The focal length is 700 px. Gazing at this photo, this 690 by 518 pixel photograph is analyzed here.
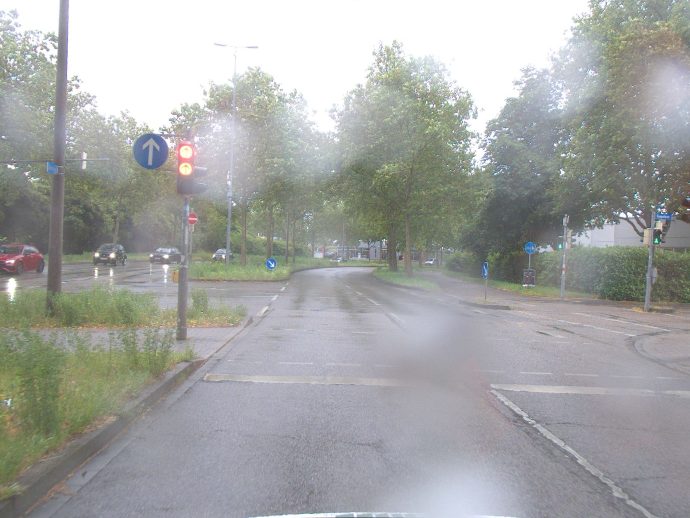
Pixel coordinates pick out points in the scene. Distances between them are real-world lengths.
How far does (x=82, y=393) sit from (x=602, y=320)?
17.2 m

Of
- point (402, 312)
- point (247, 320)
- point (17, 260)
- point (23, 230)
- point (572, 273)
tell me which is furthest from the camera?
point (23, 230)

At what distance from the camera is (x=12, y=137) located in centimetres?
4266

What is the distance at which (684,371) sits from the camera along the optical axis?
10.9 m

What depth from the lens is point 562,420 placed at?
710 cm

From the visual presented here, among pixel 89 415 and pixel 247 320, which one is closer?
pixel 89 415

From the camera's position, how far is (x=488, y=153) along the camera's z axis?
160 feet

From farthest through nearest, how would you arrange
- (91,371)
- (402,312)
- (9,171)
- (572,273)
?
1. (9,171)
2. (572,273)
3. (402,312)
4. (91,371)

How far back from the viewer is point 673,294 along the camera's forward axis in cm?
3456

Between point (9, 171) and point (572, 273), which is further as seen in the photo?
point (9, 171)

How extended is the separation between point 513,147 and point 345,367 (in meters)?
39.8

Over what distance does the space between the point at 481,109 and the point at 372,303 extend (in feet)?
92.2

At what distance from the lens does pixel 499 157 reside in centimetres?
4709

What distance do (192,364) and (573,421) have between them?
465cm

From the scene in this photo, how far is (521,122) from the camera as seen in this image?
5058 centimetres

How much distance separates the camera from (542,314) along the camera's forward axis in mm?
21861

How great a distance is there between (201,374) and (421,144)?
3550 cm

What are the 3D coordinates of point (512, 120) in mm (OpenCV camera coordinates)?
(12332, -9721, 51051)

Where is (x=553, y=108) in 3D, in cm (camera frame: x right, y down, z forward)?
(1558, -1064, 5164)

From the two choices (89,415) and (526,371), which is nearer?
(89,415)

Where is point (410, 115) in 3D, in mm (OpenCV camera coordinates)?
(4578, -9550, 48604)

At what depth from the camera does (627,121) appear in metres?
35.1

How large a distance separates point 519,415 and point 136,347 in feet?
14.0
